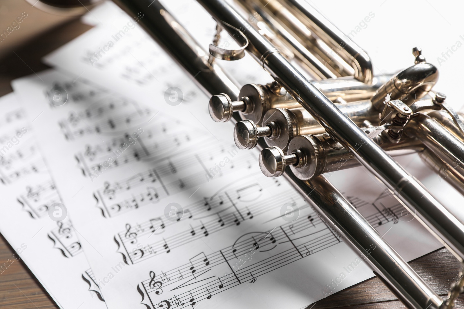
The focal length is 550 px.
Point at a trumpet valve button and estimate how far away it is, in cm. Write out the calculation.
Position in the image: (249, 134)
Endpoints: (233, 137), (271, 129)
Size in pixels = sqrt((271 - 233)**2 + (137 - 129)**2) = 39 px
Actual size ~ 2.2 cm
Depth = focal length * actual size / size in pixels = 550 * 2.2 / 39 = 31.0 cm
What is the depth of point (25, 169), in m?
0.390
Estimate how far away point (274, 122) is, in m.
0.328
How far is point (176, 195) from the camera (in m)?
0.378
